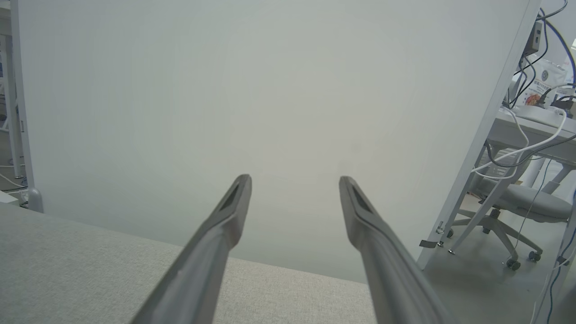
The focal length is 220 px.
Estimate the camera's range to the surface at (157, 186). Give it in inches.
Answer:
24.2 in or so.
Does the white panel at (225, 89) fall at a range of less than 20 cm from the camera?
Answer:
No.
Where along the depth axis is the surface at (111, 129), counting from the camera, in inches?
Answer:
22.9 in or so.
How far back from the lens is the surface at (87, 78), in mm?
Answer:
I'd say 551 mm.
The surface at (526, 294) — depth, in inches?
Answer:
Roughly 42.1 in.
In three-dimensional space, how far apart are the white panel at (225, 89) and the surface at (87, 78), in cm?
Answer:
It's about 37.0 cm.
